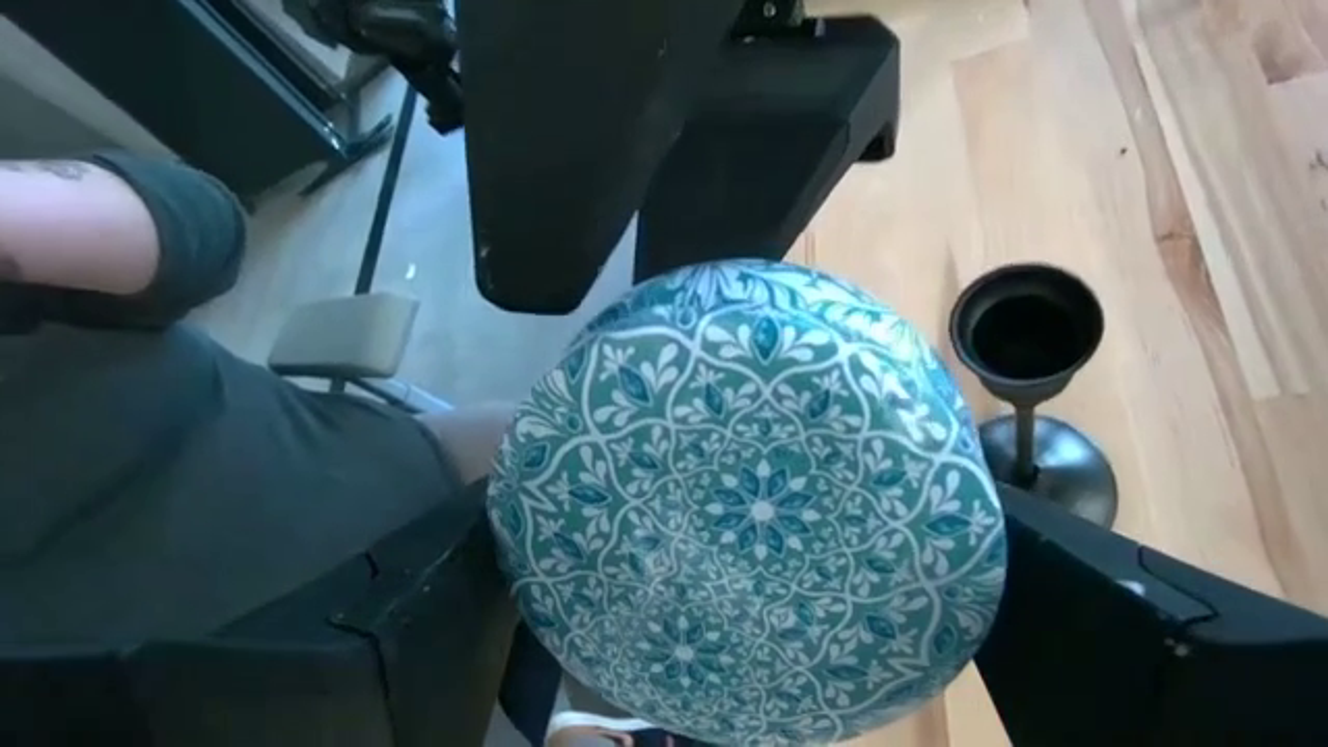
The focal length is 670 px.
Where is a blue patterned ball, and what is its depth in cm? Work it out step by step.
Pixel: (743, 507)
Edge pixels: (518, 597), (971, 424)
Size in pixels = √((971 − 518)² + (597 − 424)²) = 485 px
Actual size ≈ 5.9 cm
Depth = focal length × actual size ÷ size in pixels = 670 × 5.9 ÷ 485 = 8.2 cm
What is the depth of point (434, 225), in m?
1.924
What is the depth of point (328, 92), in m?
2.478
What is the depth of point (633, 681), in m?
0.088
